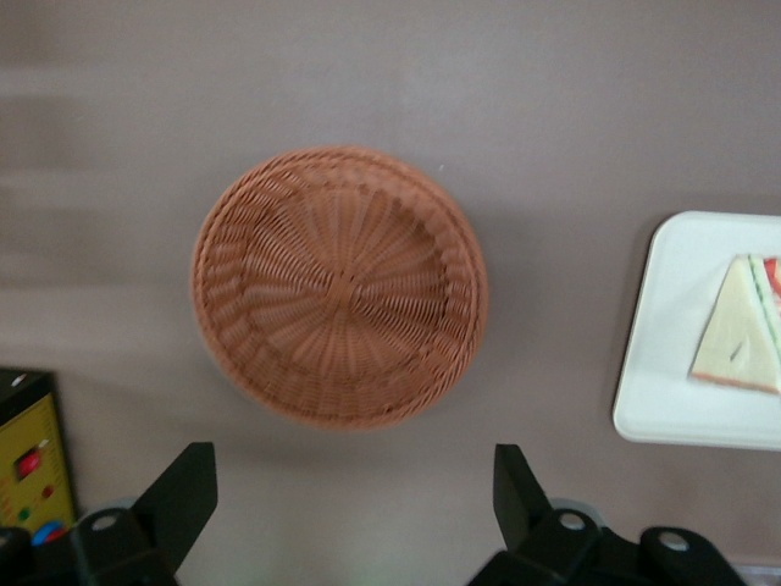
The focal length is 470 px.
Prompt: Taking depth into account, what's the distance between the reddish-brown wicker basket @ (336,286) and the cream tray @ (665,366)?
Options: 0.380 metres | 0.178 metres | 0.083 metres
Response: 0.380 metres

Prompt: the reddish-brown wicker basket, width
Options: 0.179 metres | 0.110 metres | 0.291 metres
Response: 0.291 metres

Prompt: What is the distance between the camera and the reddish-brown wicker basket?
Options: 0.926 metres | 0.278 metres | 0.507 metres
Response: 0.507 metres

